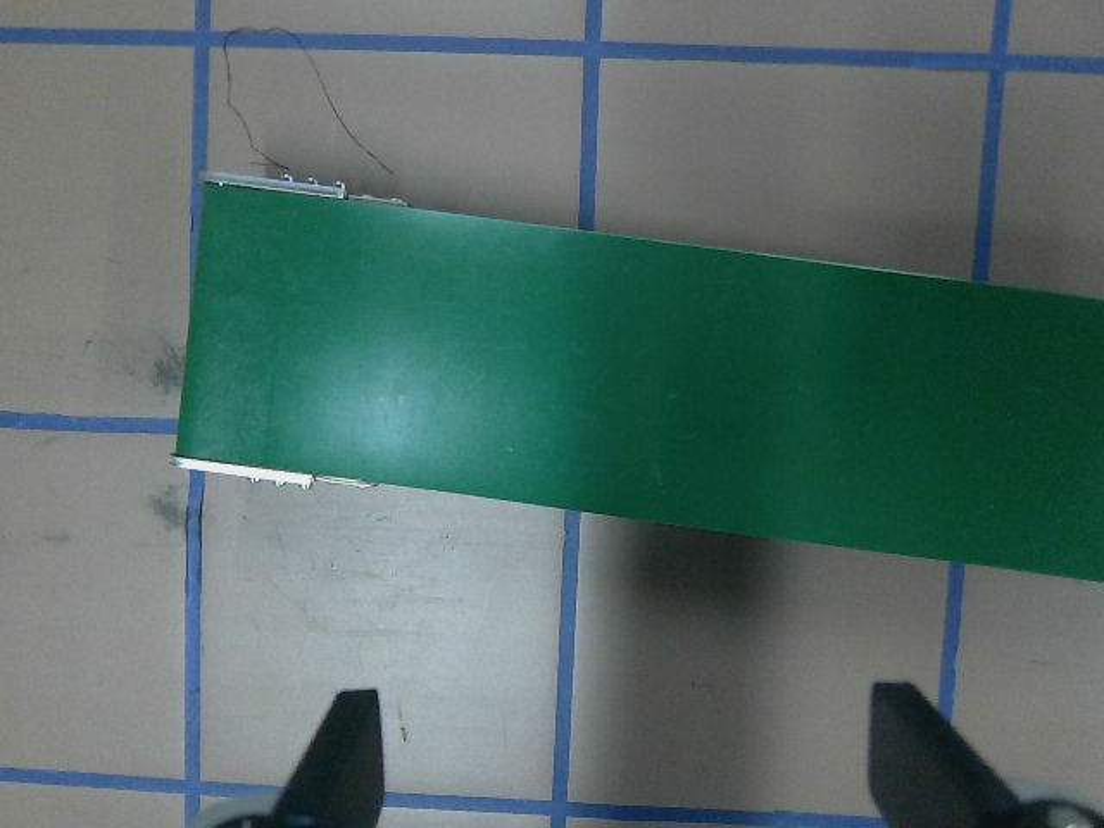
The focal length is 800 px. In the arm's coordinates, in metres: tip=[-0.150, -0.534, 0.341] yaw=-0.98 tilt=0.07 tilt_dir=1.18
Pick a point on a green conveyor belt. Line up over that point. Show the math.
Green conveyor belt: at (592, 371)
Going straight down, the gripper lands at: (598, 497)
Gap right in the picture ≈ -0.003 m
Gap up in the picture ≈ 0.068 m
Picture right, in the arm's axes = (cos(yaw), sin(yaw)) = (cos(-0.98), sin(-0.98)) = (0.557, -0.830)
Picture up, in the arm's axes = (-sin(yaw), cos(yaw)) = (0.830, 0.557)
Move = gap right · picture right + gap up · picture up = -0.003 · (0.557, -0.830) + 0.068 · (0.830, 0.557) = (0.055, 0.040) m
New position = tip + move = (-0.150, -0.534) + (0.055, 0.040) = (-0.095, -0.494) m
Distance to move = √(0.055² + 0.040²) = 0.068 m
Lined up before the move (within 0.02 m)? 0.068 ≥ 0.02, so no
